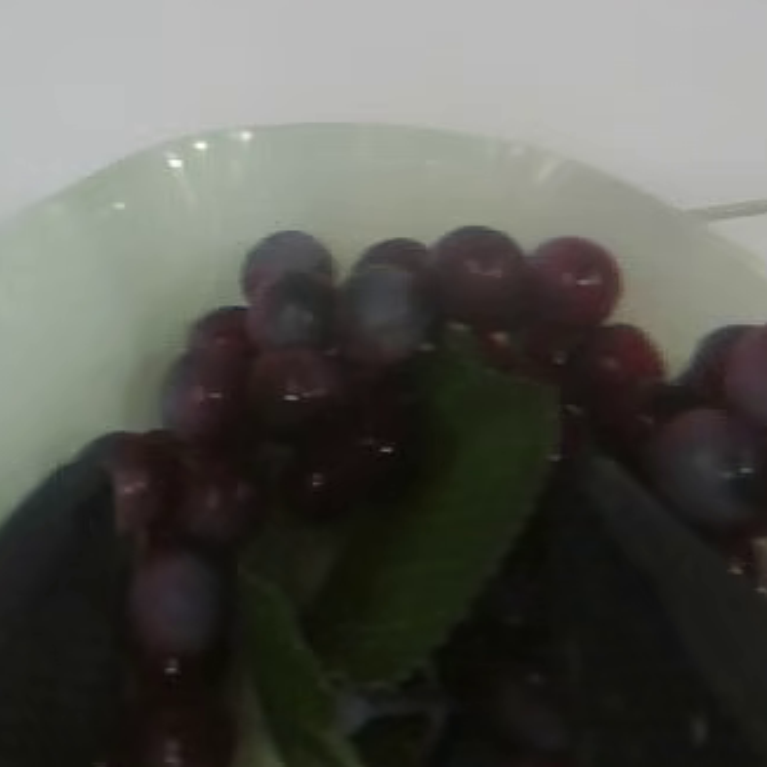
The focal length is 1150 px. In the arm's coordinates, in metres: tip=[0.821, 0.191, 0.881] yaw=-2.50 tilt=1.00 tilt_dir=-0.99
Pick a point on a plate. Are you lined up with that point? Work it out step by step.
Plate: at (27, 344)
Going straight down, the gripper lands at: (274, 733)
Gap right in the image ~ -0.050 m
Gap up in the image ~ 0.066 m
Image right, in the arm's axes = (cos(yaw), sin(yaw)) = (cos(-2.50), sin(-2.50)) = (-0.801, -0.598)
Image up, in the arm's axes = (-sin(yaw), cos(yaw)) = (0.598, -0.801)
Move = gap right * image right + gap up * image up = -0.050 * (-0.801, -0.598) + 0.066 * (0.598, -0.801) = (0.080, -0.023) m
Goal = tip + move = (0.821, 0.191) + (0.080, -0.023) = (0.901, 0.168) m
Distance to move = sqrt(0.080**2 + (-0.023)**2) = 0.083 m
Lined up (within 0.02 m)? 0.083 >= 0.02, so no
